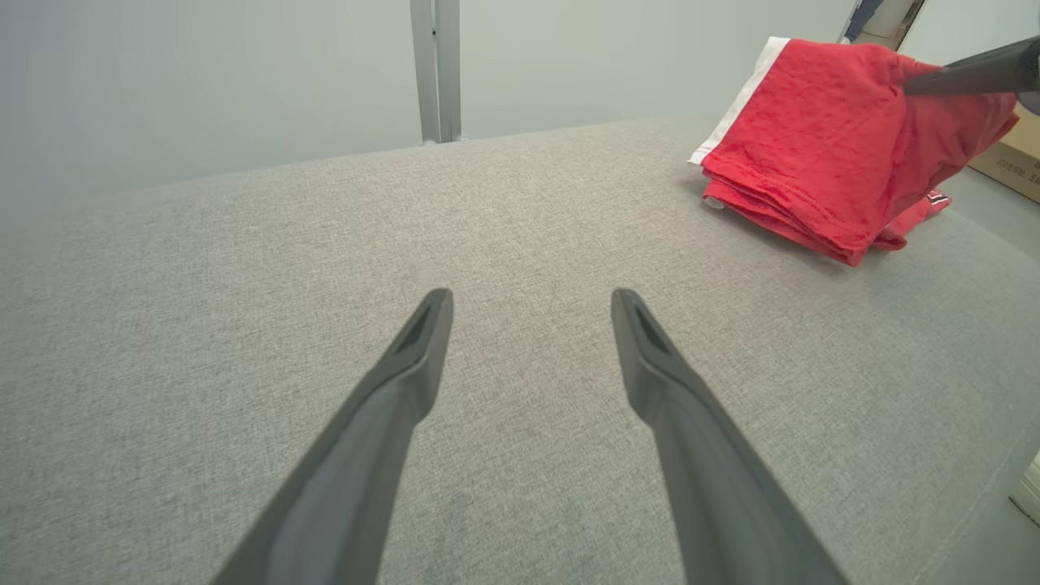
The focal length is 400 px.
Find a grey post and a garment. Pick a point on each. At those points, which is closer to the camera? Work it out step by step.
Grey post: at (429, 76), depth ≈ 64.9 cm
Garment: at (845, 138), depth ≈ 29.2 cm
Comparison: 29.2 < 64.9
Closer: garment
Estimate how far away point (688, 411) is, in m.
0.071
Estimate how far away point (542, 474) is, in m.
0.175
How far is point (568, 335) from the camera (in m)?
0.229
